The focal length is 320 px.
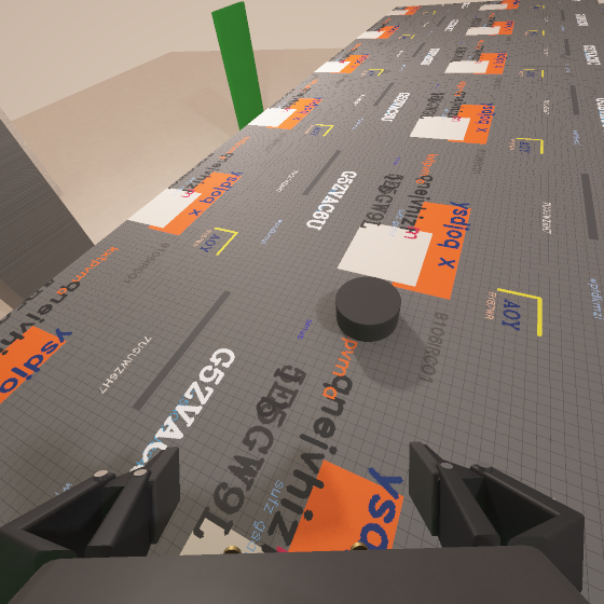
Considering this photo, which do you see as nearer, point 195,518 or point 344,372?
point 195,518

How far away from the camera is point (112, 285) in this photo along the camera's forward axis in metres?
0.376

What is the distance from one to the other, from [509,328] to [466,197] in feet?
0.674

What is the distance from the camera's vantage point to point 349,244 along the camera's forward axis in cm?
37.8

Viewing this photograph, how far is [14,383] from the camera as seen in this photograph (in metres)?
0.300

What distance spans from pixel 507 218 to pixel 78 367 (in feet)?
1.582

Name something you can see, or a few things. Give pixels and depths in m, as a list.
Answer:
- cylinder [368, 309]: 0.280 m

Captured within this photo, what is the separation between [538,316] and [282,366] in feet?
0.755

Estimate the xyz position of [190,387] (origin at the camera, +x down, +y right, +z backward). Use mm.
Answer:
(73, -95, -277)

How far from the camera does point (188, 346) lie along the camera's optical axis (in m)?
0.306

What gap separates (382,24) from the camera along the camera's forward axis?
1.130m

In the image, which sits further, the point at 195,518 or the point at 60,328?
the point at 60,328

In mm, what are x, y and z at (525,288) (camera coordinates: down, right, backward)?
(-13, 213, -308)

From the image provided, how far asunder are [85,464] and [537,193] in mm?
546

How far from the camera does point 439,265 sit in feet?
1.114

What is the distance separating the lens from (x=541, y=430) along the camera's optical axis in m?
0.225

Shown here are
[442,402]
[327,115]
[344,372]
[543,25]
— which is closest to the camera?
[442,402]

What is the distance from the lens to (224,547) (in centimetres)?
20.2
